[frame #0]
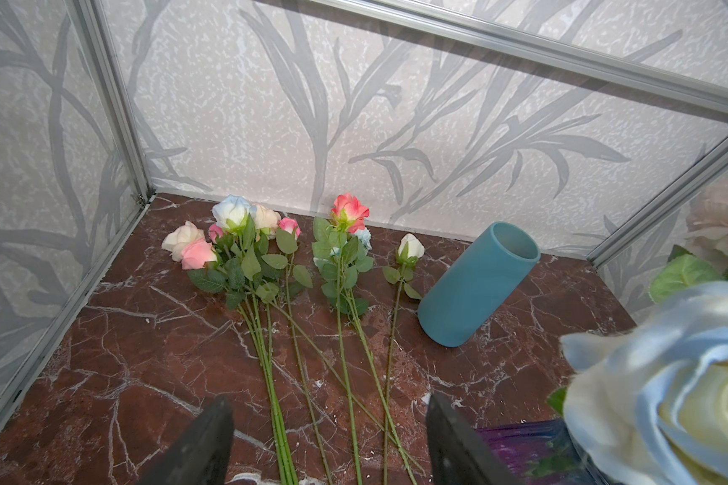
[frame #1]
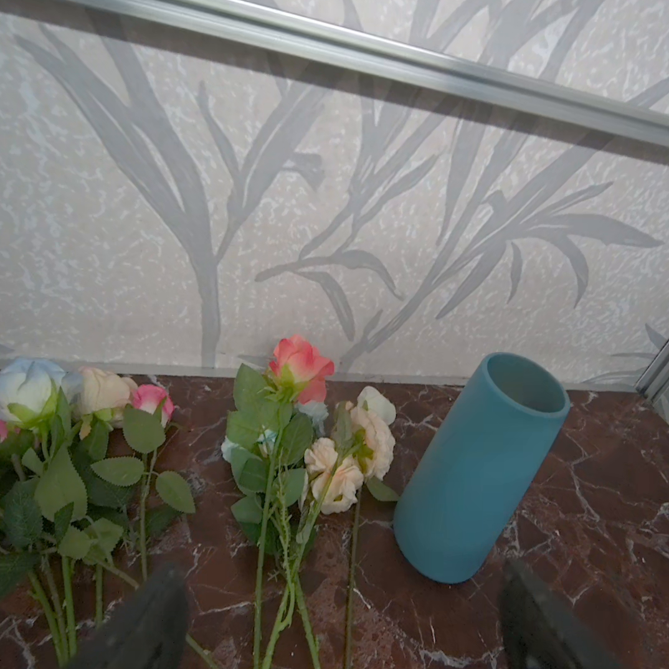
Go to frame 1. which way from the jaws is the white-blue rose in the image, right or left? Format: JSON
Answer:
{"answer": "left"}
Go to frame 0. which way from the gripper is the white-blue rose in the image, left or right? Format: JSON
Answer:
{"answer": "right"}
